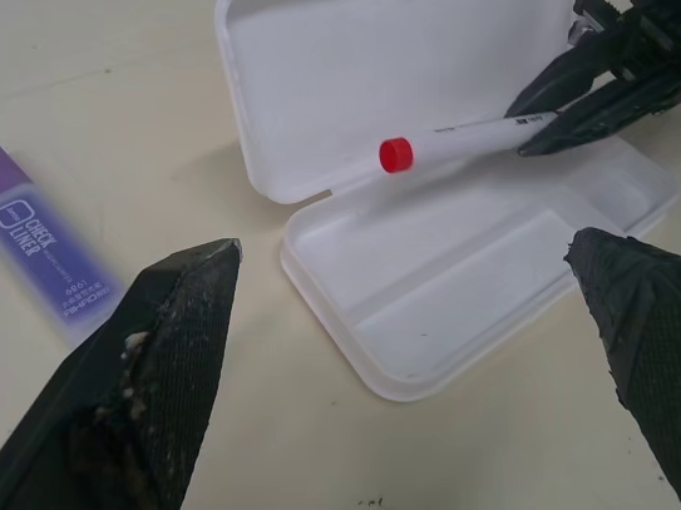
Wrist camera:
Teleop here, how wide is the red marker at x=499, y=134 so I can set the jaws, in metres?
=> About 0.013 meters.
How far does the red marker at x=499, y=134 lie from the point of view of this shot, in metres?
=> About 0.215 meters.
